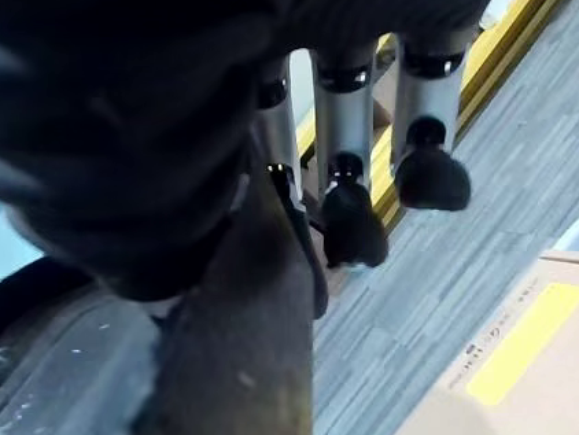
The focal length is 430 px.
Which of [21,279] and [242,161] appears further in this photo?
[21,279]

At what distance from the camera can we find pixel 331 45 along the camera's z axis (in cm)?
9.4

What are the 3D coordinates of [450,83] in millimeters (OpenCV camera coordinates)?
(41, -34, 121)

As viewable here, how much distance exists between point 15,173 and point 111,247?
16mm

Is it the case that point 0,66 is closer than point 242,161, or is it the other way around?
point 0,66

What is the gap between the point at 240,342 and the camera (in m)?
0.067

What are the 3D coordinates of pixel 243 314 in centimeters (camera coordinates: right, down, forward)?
(-0.8, 1.6, 6.9)

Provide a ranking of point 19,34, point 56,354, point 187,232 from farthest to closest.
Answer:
point 56,354, point 187,232, point 19,34

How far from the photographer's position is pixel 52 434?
7.1 cm

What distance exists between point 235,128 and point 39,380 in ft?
0.251

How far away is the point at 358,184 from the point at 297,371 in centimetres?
7.7

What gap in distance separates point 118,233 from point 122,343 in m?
0.025

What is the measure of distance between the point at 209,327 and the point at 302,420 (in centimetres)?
3.1

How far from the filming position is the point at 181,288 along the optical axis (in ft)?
0.226

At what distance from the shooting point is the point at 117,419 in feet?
0.168

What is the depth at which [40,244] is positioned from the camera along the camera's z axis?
0.229ft

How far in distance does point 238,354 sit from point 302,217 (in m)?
0.068

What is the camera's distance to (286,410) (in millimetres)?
74

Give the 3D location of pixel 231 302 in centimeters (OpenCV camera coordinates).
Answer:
(-0.9, 1.4, 6.8)

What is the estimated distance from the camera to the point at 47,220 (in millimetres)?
63

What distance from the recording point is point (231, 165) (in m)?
0.071

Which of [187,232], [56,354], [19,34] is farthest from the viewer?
[56,354]

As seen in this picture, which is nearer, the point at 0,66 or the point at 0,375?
the point at 0,66
